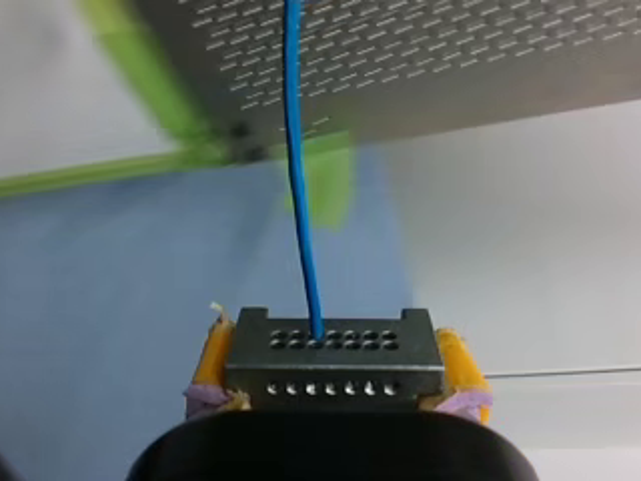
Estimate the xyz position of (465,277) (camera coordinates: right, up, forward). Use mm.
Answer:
(200, -51, 824)

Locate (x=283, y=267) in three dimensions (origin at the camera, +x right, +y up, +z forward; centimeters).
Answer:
(-4.6, -3.4, 74.9)

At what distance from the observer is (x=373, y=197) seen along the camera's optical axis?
2.303 ft

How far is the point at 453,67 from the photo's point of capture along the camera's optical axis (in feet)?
1.51

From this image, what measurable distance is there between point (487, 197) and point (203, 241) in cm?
34.4

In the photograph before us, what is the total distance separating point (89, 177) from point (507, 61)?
414 millimetres

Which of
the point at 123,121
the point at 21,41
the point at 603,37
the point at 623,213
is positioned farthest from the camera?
the point at 623,213

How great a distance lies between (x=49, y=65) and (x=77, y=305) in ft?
1.23

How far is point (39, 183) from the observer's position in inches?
24.86

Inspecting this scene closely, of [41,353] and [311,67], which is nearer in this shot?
[311,67]

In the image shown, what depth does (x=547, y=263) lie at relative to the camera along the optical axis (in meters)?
0.77

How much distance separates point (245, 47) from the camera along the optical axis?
46.1 cm

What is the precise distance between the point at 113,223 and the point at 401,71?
419mm

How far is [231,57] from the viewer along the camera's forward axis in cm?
47.0

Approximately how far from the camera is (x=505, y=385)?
90.0 cm

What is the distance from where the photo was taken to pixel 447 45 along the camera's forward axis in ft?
1.46

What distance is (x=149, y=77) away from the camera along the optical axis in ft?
1.62

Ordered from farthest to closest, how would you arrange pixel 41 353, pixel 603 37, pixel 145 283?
1. pixel 41 353
2. pixel 145 283
3. pixel 603 37

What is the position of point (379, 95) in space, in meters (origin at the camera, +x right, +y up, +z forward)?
(0.048, 0.117, 0.489)

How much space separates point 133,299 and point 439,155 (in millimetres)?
422

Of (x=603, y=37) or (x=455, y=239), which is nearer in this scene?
(x=603, y=37)

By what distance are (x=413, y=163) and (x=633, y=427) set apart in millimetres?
573
